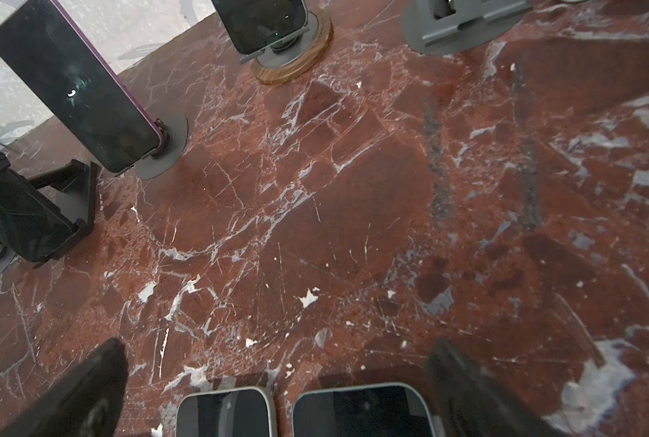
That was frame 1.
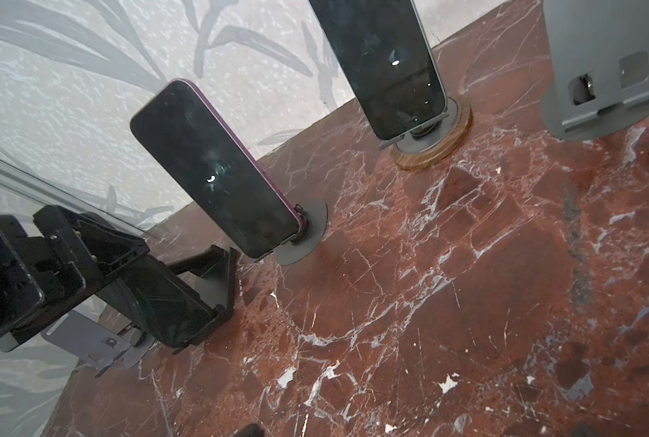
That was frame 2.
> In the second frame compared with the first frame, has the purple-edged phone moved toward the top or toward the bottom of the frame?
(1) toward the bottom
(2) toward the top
(1)
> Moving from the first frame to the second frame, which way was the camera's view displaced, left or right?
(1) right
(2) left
(2)
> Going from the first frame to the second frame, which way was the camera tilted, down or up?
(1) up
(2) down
(1)
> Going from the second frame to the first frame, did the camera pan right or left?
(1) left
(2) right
(2)
